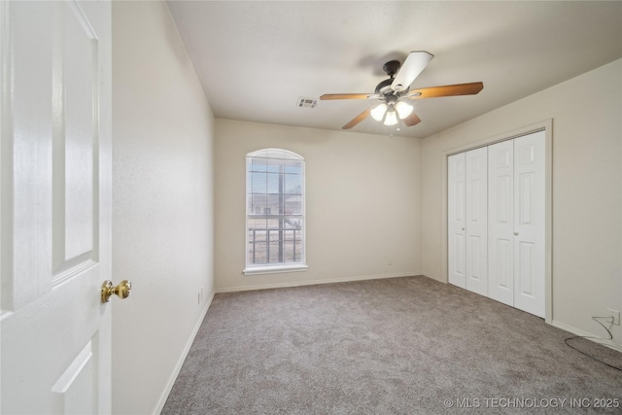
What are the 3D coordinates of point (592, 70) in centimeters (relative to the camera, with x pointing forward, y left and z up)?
(223, -266, 130)

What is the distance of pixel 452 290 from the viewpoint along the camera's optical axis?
3.55 metres

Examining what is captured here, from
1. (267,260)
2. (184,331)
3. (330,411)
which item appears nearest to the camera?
(330,411)

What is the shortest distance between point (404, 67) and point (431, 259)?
3434mm

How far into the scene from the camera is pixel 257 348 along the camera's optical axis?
2.08 meters

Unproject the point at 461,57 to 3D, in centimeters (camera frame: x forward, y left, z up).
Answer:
(203, -130, 129)

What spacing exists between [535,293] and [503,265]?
43cm

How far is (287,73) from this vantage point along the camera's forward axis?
2.28m

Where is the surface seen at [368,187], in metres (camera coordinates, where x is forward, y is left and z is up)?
(4.11, -1.01, 0.36)

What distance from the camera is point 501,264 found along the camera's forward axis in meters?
3.10

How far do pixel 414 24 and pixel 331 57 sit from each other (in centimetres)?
67

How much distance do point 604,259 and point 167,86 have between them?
3.92 metres

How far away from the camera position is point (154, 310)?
1.35 m

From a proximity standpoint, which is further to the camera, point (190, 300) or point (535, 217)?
point (535, 217)

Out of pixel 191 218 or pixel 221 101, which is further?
pixel 221 101

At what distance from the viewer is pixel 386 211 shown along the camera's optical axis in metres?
4.20

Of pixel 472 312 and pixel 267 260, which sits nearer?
pixel 472 312

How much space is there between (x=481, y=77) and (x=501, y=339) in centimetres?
255

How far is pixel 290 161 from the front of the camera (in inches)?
150

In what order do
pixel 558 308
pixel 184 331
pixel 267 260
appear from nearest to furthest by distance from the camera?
pixel 184 331 → pixel 558 308 → pixel 267 260

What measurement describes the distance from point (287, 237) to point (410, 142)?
2830 mm

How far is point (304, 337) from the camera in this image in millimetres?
2254

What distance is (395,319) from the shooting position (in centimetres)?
262
